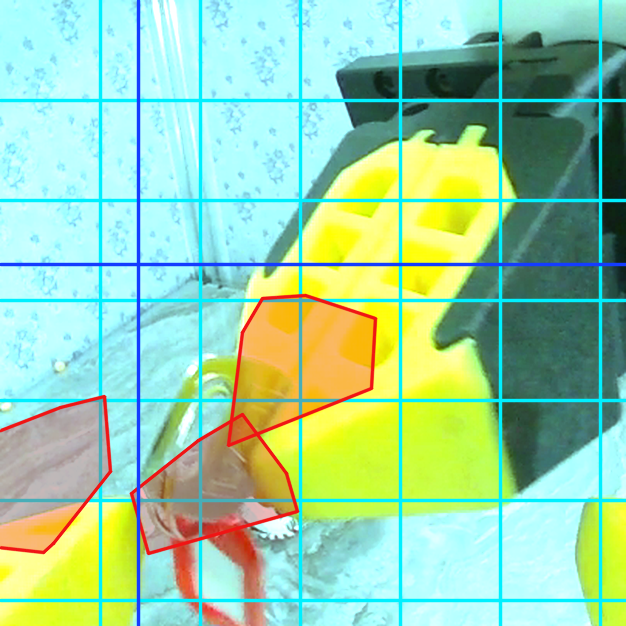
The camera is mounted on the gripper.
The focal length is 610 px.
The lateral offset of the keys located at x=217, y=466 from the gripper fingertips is 0.8 in left.
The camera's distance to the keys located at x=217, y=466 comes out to 3.4 in.
